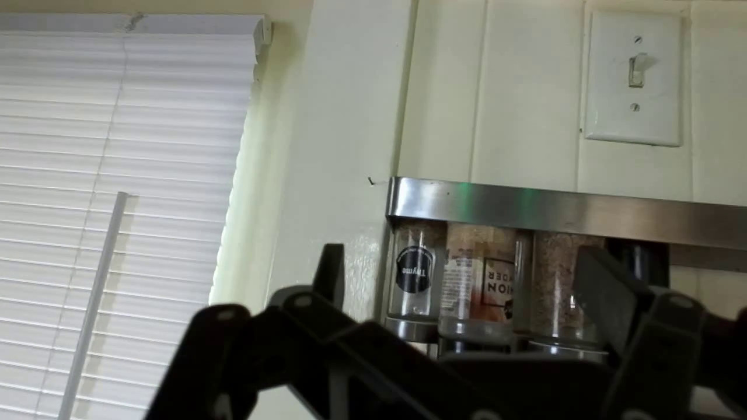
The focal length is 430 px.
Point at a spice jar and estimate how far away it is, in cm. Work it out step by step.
Location: (561, 322)
Edges: (562, 341), (570, 234)
Apparent span = √((570 − 562)² + (341 − 234)²) = 107 px
Real span ≈ 6.2 cm
Depth = focal length × real span ÷ apparent span = 430 × 6.2 ÷ 107 = 24.9 cm
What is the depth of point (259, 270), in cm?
44.1
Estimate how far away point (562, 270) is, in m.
0.251
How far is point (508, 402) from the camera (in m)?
0.081
